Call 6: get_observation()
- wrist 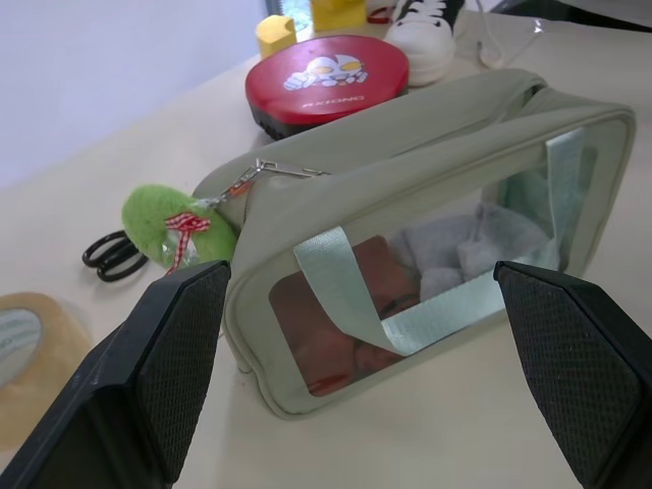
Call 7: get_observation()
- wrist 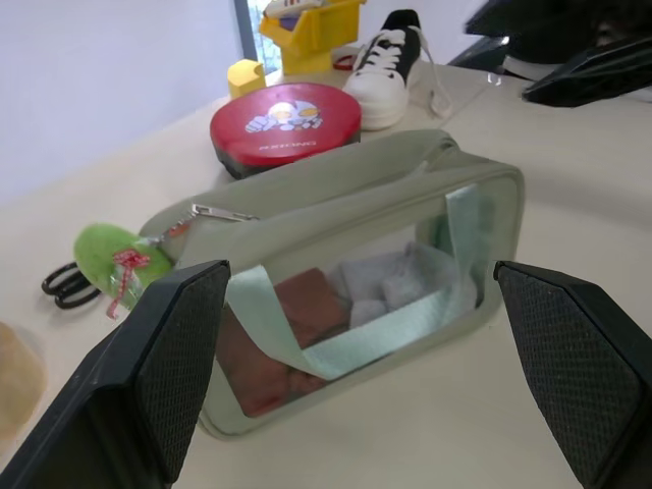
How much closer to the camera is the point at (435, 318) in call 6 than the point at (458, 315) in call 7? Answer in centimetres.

7 cm

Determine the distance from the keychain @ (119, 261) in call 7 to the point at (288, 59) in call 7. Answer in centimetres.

~65 cm

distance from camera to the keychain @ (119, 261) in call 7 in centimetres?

~23 cm

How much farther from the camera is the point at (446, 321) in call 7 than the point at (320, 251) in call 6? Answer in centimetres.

12 cm

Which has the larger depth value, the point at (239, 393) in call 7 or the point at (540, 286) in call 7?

the point at (239, 393) in call 7

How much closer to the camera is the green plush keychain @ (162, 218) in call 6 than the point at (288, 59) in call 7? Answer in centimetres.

55 cm

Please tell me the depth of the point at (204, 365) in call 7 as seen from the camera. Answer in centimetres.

~8 cm

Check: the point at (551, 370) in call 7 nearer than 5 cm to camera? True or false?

false

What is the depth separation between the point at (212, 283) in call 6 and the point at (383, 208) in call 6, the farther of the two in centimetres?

~10 cm

